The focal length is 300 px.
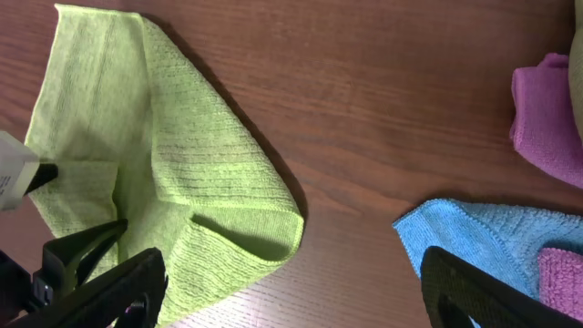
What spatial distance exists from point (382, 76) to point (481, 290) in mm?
217

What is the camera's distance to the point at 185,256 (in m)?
0.262

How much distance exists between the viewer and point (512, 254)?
8.13 inches

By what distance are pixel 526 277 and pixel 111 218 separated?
352mm

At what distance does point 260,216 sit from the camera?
261mm

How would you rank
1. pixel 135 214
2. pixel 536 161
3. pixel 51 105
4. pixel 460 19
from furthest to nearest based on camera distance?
pixel 51 105
pixel 135 214
pixel 460 19
pixel 536 161

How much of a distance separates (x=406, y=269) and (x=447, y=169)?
0.088m

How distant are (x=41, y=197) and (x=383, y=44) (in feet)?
1.165

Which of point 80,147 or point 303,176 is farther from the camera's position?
point 80,147

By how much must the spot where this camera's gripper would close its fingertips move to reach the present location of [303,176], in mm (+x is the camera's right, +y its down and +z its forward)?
(13, -23, 166)

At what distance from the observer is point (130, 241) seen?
283 mm

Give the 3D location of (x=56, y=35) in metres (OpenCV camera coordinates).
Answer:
(-0.248, -0.135, 0.311)

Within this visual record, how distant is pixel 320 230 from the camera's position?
25.5 cm

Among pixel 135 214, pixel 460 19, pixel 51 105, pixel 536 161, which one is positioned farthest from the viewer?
pixel 51 105

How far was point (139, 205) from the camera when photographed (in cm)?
28.4

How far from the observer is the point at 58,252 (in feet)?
0.659

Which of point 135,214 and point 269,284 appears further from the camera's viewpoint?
point 135,214

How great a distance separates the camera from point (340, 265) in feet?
0.822

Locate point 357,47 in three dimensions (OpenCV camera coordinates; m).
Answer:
(0.060, -0.101, 0.259)

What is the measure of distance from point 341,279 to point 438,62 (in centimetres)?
20.1

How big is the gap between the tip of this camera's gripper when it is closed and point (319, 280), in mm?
173

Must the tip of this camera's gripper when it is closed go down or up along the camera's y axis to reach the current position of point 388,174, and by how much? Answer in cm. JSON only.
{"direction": "up", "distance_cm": 2.5}

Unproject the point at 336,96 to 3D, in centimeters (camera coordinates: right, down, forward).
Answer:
(4.2, -5.9, 26.0)

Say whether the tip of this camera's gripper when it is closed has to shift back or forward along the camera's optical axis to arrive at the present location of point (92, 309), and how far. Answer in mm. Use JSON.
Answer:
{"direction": "back", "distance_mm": 32}

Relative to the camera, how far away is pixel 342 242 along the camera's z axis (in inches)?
9.89

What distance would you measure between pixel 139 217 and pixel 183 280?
75mm
